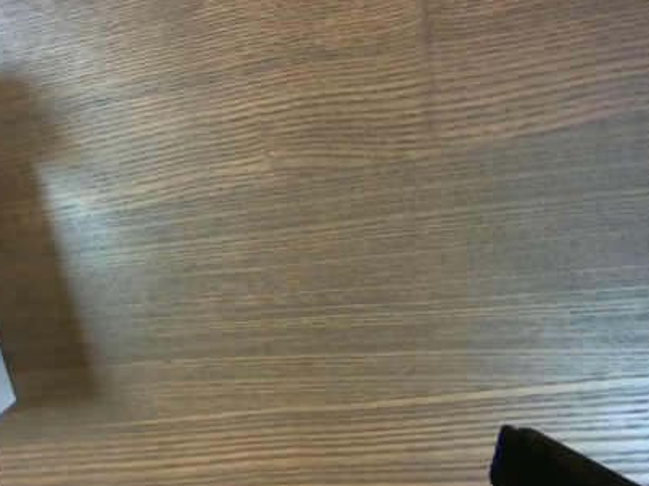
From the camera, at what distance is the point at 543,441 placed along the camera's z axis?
88 millimetres

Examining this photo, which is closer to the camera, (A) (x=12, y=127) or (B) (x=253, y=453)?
(A) (x=12, y=127)

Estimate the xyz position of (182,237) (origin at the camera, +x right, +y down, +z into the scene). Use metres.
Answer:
(-0.072, -0.003, 0.257)

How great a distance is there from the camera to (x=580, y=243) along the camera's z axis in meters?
0.25

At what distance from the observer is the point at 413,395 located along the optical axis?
0.27 metres

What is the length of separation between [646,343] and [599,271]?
0.04 metres

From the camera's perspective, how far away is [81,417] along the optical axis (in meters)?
0.28

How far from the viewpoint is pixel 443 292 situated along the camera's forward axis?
10.14 inches

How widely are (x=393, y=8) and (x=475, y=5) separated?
3.4 cm

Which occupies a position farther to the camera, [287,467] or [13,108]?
[287,467]

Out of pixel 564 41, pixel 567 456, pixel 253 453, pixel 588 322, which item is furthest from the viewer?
pixel 253 453

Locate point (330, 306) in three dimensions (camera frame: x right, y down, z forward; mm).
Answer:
(2, 32, 261)

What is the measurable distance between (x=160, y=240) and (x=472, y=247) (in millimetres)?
151

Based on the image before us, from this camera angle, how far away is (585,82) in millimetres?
237

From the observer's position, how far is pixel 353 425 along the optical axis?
0.27 metres

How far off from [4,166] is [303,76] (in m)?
0.16

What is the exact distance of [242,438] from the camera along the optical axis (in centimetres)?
27.9

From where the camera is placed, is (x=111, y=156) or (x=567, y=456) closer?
(x=567, y=456)

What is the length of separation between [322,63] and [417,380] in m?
0.16

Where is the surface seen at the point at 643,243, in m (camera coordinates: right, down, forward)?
(0.139, 0.001, 0.250)

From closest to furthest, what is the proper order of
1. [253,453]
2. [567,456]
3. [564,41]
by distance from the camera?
[567,456] < [564,41] < [253,453]

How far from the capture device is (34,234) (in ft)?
0.85

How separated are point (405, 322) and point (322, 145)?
94 millimetres
